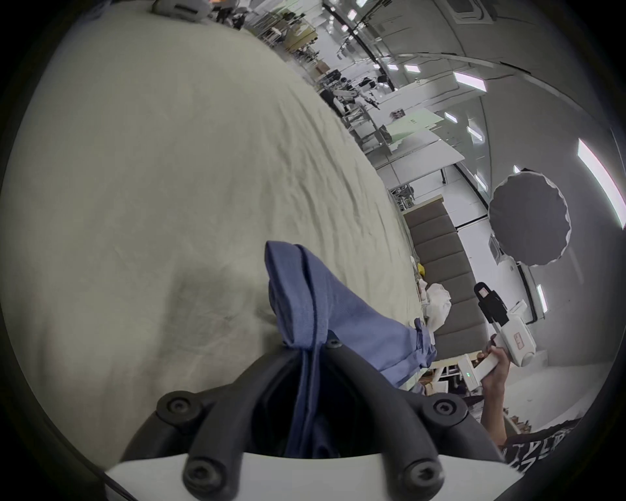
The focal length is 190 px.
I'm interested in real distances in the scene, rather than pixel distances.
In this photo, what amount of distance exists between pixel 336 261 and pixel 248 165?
0.159m

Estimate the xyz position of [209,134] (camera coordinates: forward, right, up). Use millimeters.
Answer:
(132, -97, 109)

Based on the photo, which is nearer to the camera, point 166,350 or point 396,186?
point 166,350

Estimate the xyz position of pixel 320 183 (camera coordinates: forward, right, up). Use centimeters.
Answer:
(29.0, 1.2, 11.1)

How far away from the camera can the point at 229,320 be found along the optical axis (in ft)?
0.344

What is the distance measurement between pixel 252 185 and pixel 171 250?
3.91 inches

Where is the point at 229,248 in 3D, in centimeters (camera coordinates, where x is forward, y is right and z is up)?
(12.3, -6.0, 0.2)

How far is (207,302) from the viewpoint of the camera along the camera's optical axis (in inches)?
3.83

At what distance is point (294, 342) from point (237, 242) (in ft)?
0.271

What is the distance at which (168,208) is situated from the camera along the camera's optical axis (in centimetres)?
9.2

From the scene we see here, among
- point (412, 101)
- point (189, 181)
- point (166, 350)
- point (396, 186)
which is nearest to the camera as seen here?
point (166, 350)

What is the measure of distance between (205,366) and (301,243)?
0.471ft

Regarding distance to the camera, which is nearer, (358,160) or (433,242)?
(358,160)

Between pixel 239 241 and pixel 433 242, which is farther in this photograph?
pixel 433 242

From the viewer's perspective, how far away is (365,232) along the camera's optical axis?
397 millimetres

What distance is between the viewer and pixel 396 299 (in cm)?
44.6

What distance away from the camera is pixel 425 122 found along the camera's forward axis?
9.029ft

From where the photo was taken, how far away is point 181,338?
7.7cm

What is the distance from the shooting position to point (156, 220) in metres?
0.084

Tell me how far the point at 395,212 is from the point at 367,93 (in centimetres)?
343.4

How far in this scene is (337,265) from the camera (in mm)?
244

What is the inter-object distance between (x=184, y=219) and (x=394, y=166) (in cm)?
371.7

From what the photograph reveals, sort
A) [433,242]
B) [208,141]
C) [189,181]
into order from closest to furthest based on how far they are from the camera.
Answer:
[189,181] → [208,141] → [433,242]
